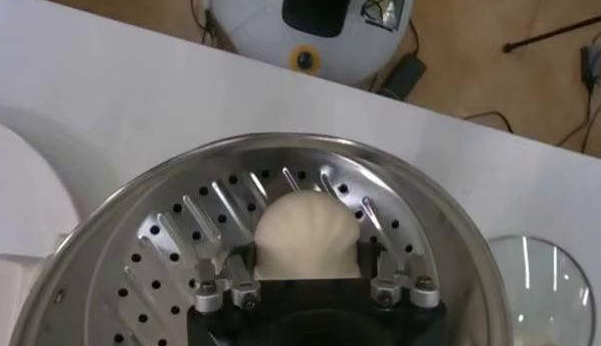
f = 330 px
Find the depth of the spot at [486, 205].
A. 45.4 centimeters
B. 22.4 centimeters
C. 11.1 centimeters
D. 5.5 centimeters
A
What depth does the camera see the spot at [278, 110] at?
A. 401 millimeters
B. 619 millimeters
A
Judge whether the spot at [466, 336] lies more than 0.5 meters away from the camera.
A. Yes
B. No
B
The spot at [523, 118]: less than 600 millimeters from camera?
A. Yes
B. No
B
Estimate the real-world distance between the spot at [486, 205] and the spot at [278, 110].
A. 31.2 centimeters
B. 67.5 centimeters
A
